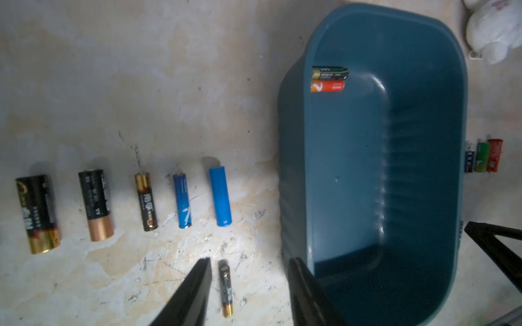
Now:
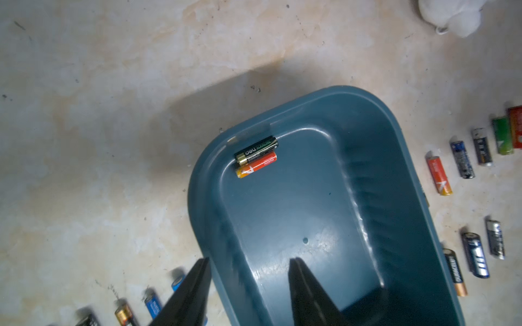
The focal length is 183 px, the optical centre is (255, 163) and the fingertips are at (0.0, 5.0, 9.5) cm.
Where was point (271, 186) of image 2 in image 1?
[327, 115]
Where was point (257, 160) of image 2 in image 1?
[327, 81]
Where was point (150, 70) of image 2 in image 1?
out of view
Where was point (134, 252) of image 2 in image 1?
[175, 120]
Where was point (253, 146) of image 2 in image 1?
[328, 67]
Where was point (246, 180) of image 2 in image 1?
[313, 97]
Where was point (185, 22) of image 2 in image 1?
out of view
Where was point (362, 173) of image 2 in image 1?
[404, 133]
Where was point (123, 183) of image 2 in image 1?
[188, 38]
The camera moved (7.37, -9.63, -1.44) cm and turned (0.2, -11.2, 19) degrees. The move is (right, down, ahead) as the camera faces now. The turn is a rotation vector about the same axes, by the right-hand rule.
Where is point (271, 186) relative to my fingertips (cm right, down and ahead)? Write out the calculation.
Same point in image 1: (327, 115)
Lens distortion: small
Corrected for the turn = (327, 115) rotated by (-0.2, 11.2, -19) degrees = (349, 82)
Parallax in y = 82 - 186 = -104 px
Pixels from centre = 82 - 163 = -81 px
Depth = (focal length * move down - pixels from centre * move ahead) / parallax = (183 * (-9.63) - (-81) * (-1.44)) / (-104) = (-1762.29 - 116.64) / (-104) = -1878.93 / (-104) = 18.1 cm
Right of the camera ~ 1.6 cm
Down from the camera ~ 2.1 cm
From the fingertips = (right, down, depth) - fingertips = (1.6, 2.1, 18.1) - (0.0, 5.0, 9.5) = (1.6, -2.9, 8.6) cm
If I closed now, would that point be between the fingertips? no
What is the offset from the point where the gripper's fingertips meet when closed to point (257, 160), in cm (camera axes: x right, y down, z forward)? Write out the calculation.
Same point in image 1: (327, 81)
Lens distortion: small
Corrected for the turn = (327, 81) rotated by (-0.2, 11.2, -19) degrees = (337, 48)
Parallax in y = 48 - 160 = -112 px
Pixels from centre = 48 - 163 = -115 px
Depth = (focal length * move down - pixels from centre * move ahead) / parallax = (183 * (-9.63) - (-115) * (-1.44)) / (-112) = (-1762.29 - 165.6) / (-112) = -1927.89 / (-112) = 17.2 cm
Right of the camera = (x - centre x) * depth / focal length = (257 - 255) * 17.2 / 183 = 0.2 cm
Down from the camera = (y - centre y) * depth / focal length = (160 - 163) * 17.2 / 183 = -0.3 cm
From the fingertips = (right, down, depth) - fingertips = (0.2, -0.3, 17.2) - (0.0, 5.0, 9.5) = (0.2, -5.3, 7.7) cm
If I closed now, would that point be between the fingertips? no
